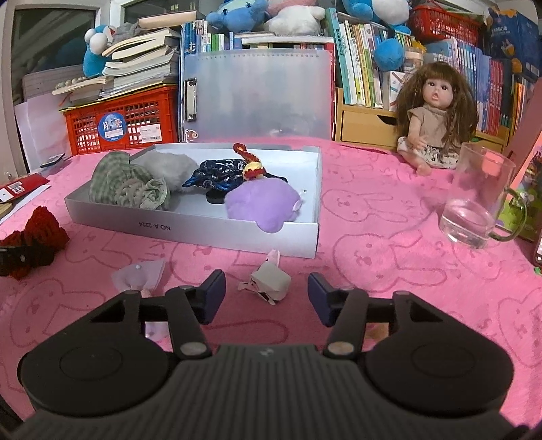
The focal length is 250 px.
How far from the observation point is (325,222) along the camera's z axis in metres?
0.257

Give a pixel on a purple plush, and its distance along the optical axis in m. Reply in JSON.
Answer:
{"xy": [261, 203], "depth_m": 0.224}

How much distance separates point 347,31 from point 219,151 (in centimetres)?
42.8

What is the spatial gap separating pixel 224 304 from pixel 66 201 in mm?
244

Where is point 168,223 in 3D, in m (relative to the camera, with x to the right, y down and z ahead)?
(-0.090, 0.007, 0.215)

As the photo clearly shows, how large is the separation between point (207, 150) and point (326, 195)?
22.1 centimetres

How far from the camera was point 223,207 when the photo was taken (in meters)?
0.280

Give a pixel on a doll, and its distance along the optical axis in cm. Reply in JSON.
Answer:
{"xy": [430, 112], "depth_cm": 39.7}

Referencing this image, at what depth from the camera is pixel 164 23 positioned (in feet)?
1.446

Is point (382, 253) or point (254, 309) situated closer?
point (254, 309)

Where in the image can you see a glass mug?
(478, 199)

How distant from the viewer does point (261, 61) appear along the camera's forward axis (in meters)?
0.466

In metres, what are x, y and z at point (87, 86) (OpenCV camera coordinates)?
(-0.484, -0.349, 0.481)

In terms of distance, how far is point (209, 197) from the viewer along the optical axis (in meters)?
0.286

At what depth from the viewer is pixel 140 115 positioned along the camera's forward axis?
1.721 ft

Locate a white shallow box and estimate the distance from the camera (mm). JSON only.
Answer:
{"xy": [237, 234], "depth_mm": 205}

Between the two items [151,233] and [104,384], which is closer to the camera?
[104,384]

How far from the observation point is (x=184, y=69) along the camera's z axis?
1.549ft

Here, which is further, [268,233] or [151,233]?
[151,233]

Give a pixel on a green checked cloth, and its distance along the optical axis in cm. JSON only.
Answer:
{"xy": [129, 185], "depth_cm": 24.4}

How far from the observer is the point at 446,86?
35.4cm

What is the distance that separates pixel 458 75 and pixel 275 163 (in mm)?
424

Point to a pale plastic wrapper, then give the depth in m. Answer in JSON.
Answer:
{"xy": [139, 276], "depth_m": 0.169}
